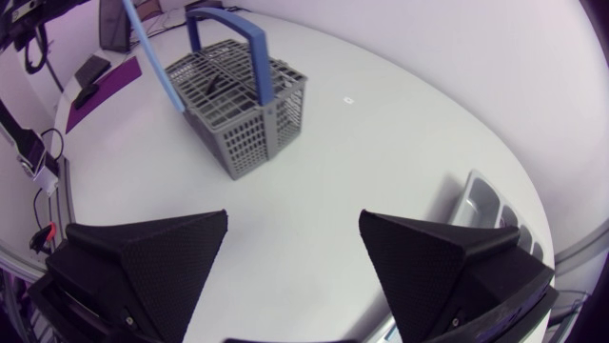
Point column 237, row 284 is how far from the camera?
24 cm
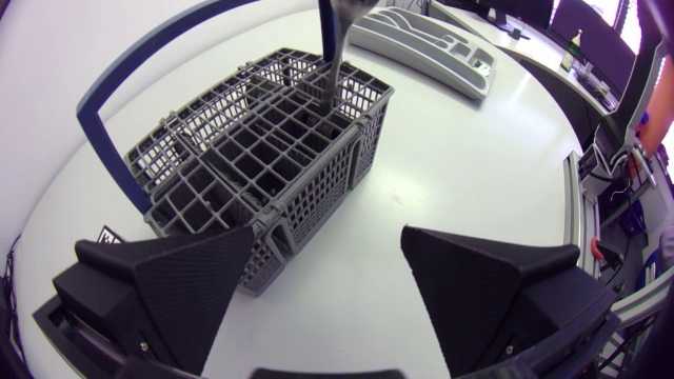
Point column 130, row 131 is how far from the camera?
35 cm
